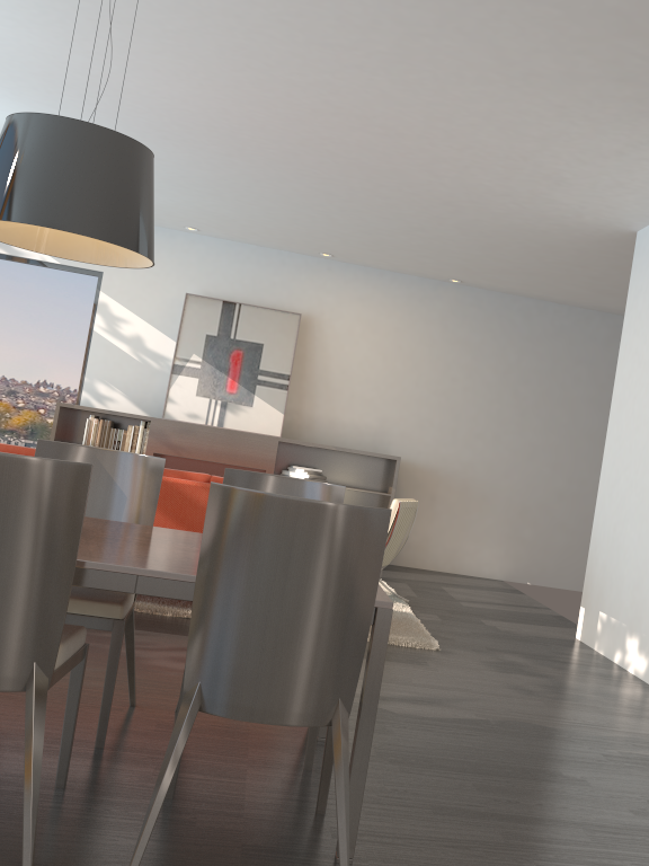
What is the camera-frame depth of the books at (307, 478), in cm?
1022.1
